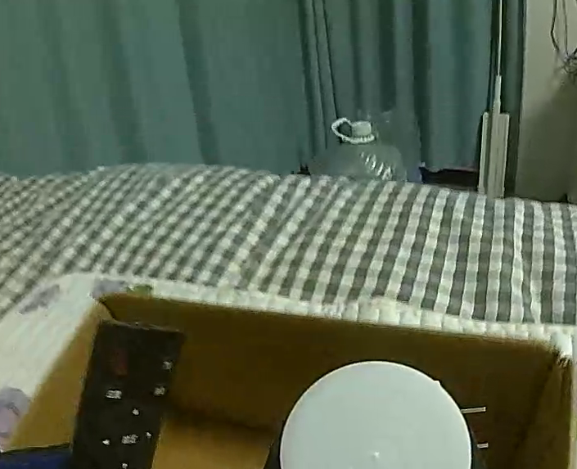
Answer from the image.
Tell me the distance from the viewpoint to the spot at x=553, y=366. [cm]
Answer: Maybe 16.7cm.
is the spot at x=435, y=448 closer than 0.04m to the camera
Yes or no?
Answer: no
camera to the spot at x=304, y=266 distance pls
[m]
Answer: Around 0.404m.
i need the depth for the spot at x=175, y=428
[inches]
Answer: 11.6in, roughly.
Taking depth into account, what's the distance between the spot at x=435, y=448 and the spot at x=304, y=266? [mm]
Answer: The distance is about 325mm.
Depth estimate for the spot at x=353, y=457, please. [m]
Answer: I'd say 0.081m.
